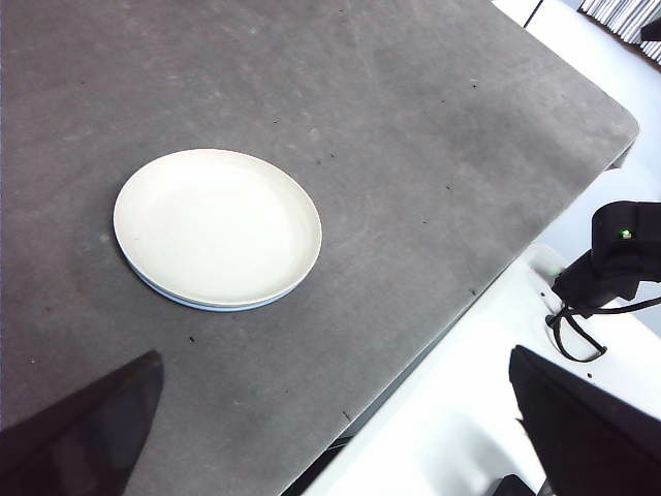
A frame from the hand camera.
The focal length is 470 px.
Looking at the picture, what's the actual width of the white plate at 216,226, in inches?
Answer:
8.2
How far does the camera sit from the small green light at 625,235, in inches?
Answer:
19.3
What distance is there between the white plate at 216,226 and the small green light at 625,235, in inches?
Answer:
16.8
